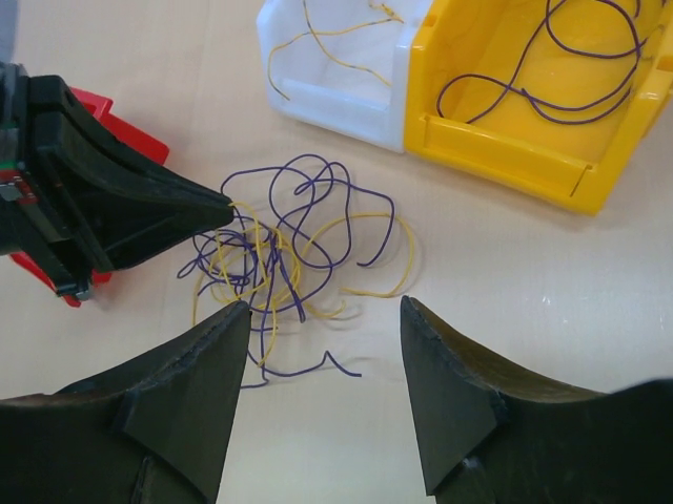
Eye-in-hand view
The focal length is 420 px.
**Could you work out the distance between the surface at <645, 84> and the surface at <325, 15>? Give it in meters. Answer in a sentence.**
Measured in 3D, the distance from the surface at <645, 84> to the surface at <325, 15> is 0.230 meters.

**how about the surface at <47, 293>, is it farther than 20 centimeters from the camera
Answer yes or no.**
yes

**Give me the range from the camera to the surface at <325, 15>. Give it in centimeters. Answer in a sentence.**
Seen from the camera, the surface at <325, 15> lies at a depth of 31.9 centimeters.

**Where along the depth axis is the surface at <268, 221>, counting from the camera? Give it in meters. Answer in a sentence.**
Relative to the camera, the surface at <268, 221> sits at a depth of 0.338 meters.

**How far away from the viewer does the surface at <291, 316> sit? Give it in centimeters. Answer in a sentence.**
In this image, the depth of the surface at <291, 316> is roughly 31.0 centimeters.

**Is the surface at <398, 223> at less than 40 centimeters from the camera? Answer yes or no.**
yes

